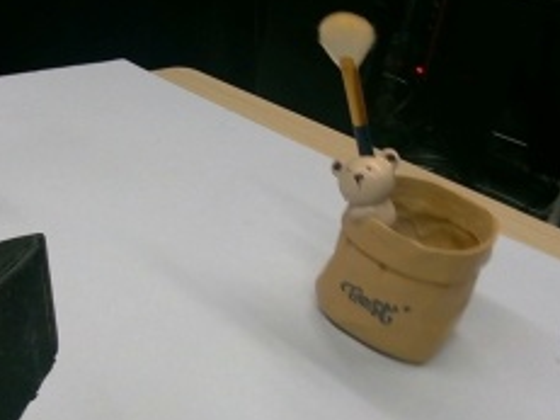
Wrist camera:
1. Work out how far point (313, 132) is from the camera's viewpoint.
About 60.7 cm
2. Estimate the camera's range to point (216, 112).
About 56.6 cm
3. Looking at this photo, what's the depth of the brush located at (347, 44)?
About 26.3 cm
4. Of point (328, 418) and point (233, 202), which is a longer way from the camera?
Point (233, 202)
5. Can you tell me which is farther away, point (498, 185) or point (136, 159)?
Point (498, 185)
